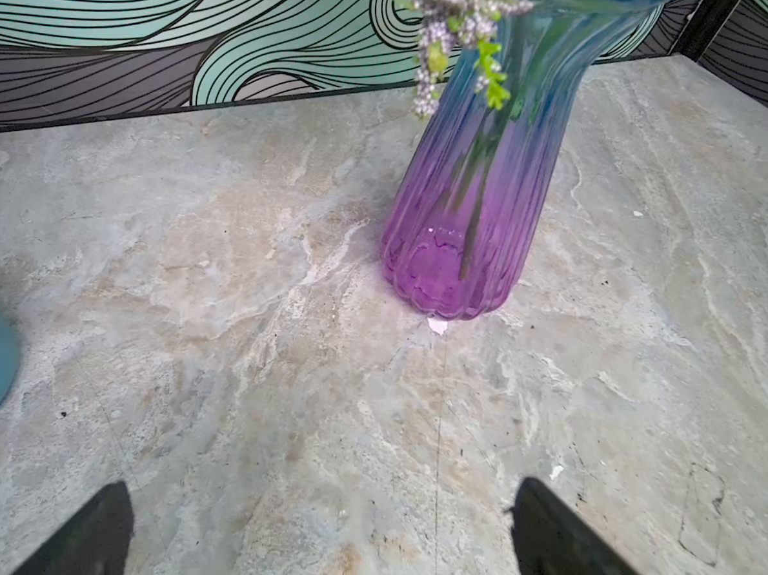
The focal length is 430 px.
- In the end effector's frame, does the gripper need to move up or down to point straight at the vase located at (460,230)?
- down
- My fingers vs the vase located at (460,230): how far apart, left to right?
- right by 8.7 cm
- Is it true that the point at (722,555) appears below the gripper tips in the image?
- yes
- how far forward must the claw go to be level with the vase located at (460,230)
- 18.4 cm
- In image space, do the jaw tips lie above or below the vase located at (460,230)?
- below
